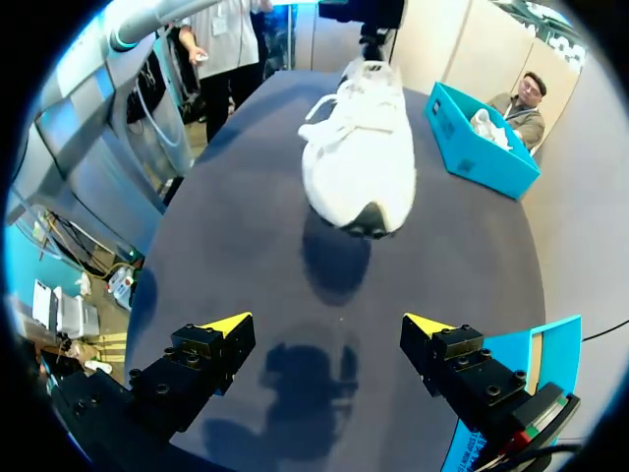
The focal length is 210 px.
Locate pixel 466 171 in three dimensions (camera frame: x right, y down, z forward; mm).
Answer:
(363, -185, 434)

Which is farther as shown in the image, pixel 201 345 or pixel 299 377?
pixel 299 377

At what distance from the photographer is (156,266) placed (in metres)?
0.297

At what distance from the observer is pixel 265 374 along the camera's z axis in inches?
9.73

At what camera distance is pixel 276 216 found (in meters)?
0.361

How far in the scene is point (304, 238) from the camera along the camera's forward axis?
34.6 cm

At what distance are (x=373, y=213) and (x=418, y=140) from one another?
517 millimetres

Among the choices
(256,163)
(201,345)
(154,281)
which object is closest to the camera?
(201,345)

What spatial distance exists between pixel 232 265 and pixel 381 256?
251 mm

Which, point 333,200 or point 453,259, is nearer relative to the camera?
point 333,200

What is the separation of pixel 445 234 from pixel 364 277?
0.655ft

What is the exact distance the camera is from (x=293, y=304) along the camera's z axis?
29.8cm

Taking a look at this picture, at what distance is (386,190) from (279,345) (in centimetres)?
25.4

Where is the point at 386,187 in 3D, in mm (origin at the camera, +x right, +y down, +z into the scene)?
(41, -39, 138)

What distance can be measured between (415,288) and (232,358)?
30.7 cm

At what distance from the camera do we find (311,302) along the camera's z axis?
0.301 metres

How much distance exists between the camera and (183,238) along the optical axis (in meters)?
0.328

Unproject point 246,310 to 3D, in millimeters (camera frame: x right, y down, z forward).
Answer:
(-125, 104, 287)

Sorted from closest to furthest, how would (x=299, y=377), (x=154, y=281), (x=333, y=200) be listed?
(x=333, y=200) < (x=299, y=377) < (x=154, y=281)

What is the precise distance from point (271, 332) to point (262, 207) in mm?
220

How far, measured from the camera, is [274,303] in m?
0.296

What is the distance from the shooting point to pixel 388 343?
279 mm

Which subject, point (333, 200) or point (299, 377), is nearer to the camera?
point (333, 200)
